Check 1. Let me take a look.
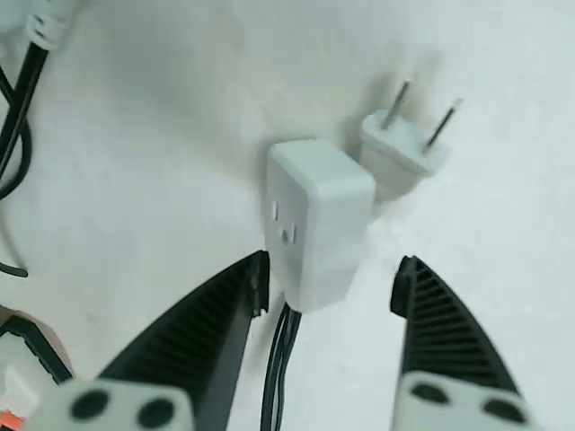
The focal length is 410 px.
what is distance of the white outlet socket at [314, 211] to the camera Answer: 10.6 cm
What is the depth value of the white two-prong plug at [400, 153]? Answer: 11.7 cm
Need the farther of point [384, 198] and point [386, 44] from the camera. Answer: point [384, 198]
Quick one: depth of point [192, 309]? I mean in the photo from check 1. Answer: 10.3 cm
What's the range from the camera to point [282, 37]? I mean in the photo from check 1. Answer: 11.1 cm
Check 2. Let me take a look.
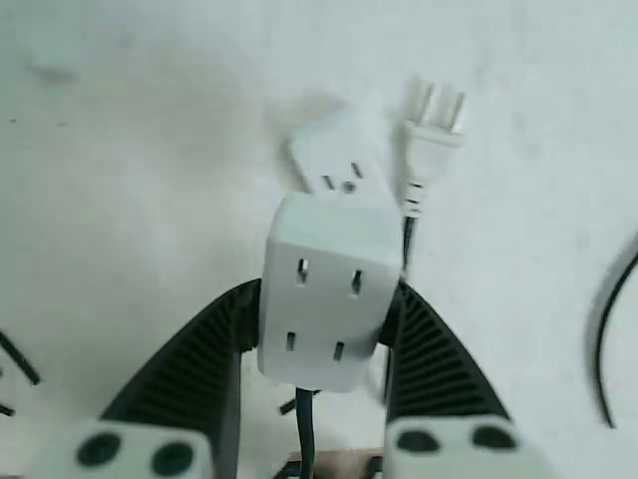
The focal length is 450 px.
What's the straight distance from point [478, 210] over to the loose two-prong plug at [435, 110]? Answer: 4.9 cm
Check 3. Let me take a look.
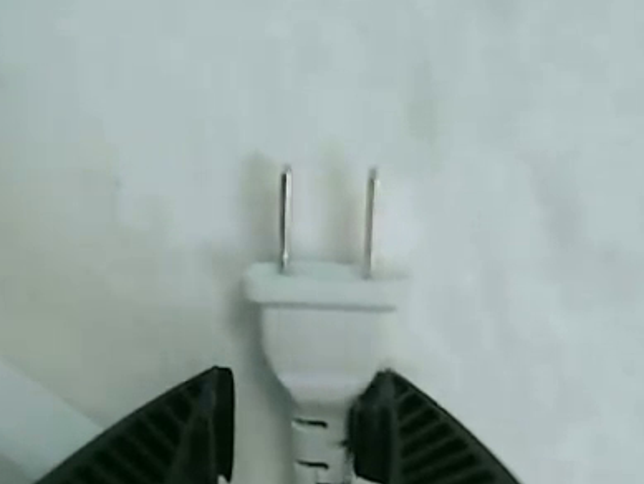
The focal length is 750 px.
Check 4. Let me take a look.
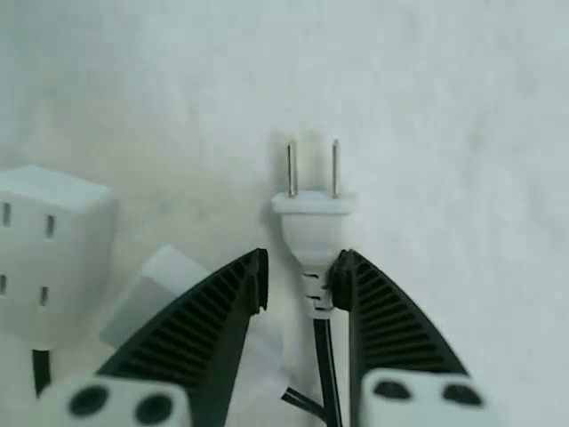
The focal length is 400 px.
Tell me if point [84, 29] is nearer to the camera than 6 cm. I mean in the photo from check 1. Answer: no
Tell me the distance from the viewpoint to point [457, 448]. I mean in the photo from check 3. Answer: 10.8 cm
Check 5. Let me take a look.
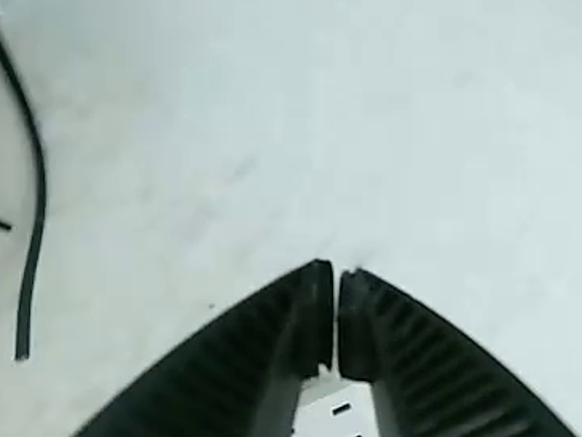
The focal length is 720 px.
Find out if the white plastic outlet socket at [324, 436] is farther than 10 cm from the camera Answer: yes
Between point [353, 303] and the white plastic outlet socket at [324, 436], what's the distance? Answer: 17.9 cm
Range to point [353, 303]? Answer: 12.6 cm
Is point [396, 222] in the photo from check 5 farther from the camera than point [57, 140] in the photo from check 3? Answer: yes
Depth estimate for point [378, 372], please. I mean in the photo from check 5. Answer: 11.0 cm
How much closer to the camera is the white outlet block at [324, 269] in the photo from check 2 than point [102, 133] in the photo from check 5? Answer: 20.1 cm
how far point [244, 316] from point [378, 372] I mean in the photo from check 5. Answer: 2.3 cm
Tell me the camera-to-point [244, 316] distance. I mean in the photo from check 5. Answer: 11.7 cm
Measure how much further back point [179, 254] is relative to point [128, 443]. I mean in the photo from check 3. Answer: 2.5 cm
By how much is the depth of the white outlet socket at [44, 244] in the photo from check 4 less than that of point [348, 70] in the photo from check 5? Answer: 22.1 cm
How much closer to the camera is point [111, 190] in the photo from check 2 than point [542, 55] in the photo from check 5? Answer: 16.1 cm
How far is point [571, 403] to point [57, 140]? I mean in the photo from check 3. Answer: 9.9 cm
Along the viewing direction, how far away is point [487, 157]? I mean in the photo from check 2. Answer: 19.0 cm
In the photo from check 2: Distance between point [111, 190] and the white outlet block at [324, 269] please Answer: 13.8 cm
